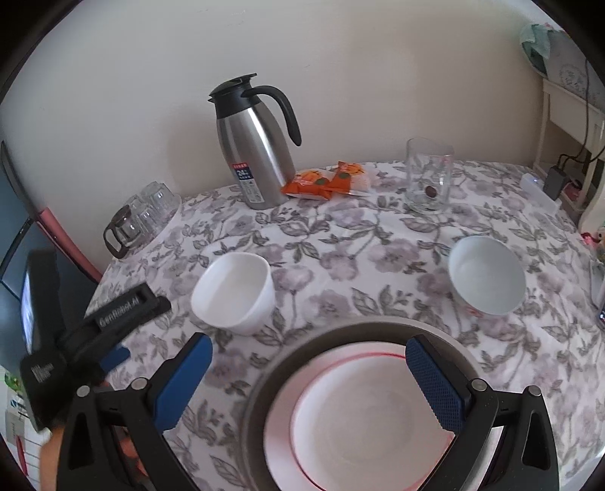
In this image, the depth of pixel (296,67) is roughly 0.36 m.
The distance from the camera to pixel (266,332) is 0.30 m.
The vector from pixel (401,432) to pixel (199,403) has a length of 0.25 m.
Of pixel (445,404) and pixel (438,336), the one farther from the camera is pixel (438,336).
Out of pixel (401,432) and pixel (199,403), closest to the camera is pixel (401,432).
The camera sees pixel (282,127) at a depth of 0.47 m.
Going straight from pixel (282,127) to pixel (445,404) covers 0.57 m.
